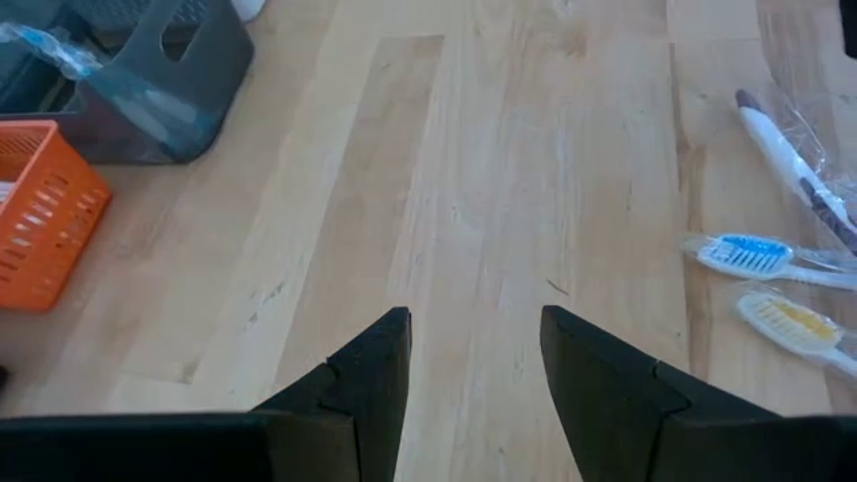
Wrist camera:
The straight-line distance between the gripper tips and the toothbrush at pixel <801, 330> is 0.159 meters.
